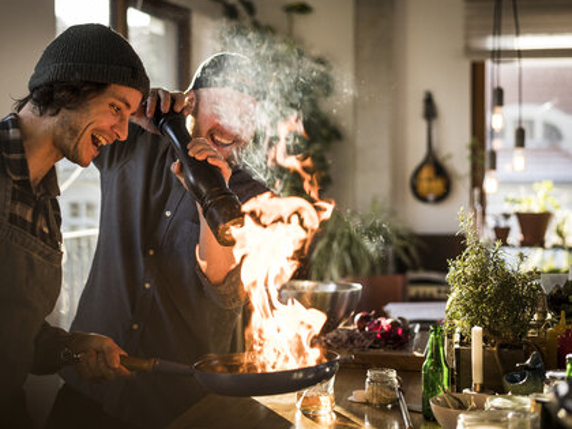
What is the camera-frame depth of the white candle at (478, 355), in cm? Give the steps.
Edge pixels: (477, 326), (476, 385)
Real size across the view ≈ 12.8 cm
Size in pixels = √((477 - 476)² + (385 - 326)²) = 59 px
Focal length ≈ 740 px
Depth = focal length · real size / size in pixels = 740 · 12.8 / 59 = 160.5 cm
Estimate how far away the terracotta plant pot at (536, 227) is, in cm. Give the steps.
Edge pixels: (515, 215), (552, 215)
Real size across the view ≈ 22.3 cm
Size in pixels = 552 - 515 = 37 px
Depth = focal length · real size / size in pixels = 740 · 22.3 / 37 = 446.0 cm
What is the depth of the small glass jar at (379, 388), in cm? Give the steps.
Edge pixels: (382, 368), (382, 407)
Real size across the view ≈ 9.1 cm
Size in pixels = 407 - 368 = 39 px
Depth = focal length · real size / size in pixels = 740 · 9.1 / 39 = 172.7 cm
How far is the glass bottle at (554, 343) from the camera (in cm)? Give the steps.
Edge pixels: (565, 312), (546, 365)
Real size across the view ≈ 15.0 cm
Size in pixels = √((565 - 546)² + (365 - 312)²) = 56 px
Depth = focal length · real size / size in pixels = 740 · 15.0 / 56 = 198.2 cm
